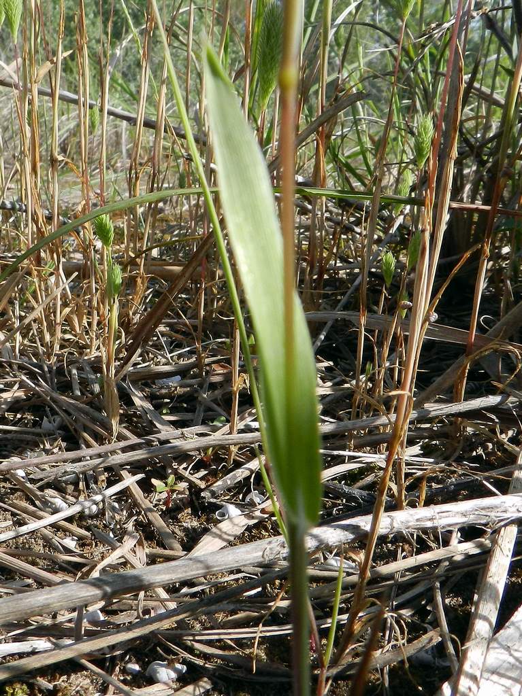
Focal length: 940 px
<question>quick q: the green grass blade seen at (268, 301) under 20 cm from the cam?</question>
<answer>Yes</answer>
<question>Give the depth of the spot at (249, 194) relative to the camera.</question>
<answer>About 16.4 cm</answer>
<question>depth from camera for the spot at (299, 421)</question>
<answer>About 16.5 cm</answer>
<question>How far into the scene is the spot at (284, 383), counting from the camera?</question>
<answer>About 16.3 cm</answer>
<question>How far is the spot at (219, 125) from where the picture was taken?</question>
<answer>About 16.4 cm</answer>
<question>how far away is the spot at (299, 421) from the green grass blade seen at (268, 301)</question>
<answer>About 2.2 cm</answer>
